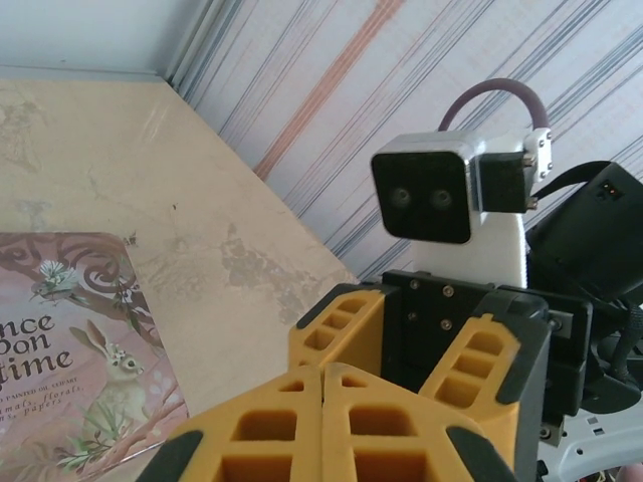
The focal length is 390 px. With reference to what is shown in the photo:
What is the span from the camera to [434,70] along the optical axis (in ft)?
2.038

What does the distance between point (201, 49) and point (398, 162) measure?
733 mm

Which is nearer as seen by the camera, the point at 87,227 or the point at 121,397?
the point at 121,397

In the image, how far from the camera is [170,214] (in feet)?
1.695

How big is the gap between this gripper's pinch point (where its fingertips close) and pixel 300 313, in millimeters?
463

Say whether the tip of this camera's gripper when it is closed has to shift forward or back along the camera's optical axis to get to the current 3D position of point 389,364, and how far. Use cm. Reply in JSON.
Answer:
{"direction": "forward", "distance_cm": 8.2}

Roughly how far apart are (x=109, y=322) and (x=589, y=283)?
303 millimetres

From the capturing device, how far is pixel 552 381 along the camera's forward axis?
15.0 cm

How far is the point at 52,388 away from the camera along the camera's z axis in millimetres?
235

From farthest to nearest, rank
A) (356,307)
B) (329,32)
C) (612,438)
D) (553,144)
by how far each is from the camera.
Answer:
1. (329,32)
2. (553,144)
3. (612,438)
4. (356,307)

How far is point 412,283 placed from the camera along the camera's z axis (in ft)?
0.575

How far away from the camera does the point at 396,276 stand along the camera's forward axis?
0.180 metres

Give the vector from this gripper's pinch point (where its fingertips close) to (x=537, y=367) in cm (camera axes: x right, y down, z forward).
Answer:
(6.5, 0.4, 2.2)

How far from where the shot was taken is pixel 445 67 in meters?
0.614

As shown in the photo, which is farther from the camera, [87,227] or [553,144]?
[553,144]

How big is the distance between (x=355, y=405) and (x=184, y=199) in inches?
20.78

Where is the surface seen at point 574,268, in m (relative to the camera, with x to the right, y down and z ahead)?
(0.131, 0.015, 0.197)

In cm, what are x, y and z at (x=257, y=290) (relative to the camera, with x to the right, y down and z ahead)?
(-8.0, 7.0, 52.8)

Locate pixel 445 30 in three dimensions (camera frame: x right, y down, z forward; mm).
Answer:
(197, -320, 598)

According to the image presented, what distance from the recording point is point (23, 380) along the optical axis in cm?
22.9

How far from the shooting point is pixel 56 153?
1.517ft

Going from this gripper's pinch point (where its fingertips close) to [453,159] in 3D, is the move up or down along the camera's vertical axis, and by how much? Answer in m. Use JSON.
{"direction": "up", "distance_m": 0.064}

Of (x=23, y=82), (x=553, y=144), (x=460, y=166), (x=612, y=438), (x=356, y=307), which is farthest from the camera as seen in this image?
(x=553, y=144)

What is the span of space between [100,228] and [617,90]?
27.50 inches

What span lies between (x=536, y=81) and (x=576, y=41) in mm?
67

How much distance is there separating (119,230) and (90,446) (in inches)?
10.78

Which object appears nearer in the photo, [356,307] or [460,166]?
[460,166]
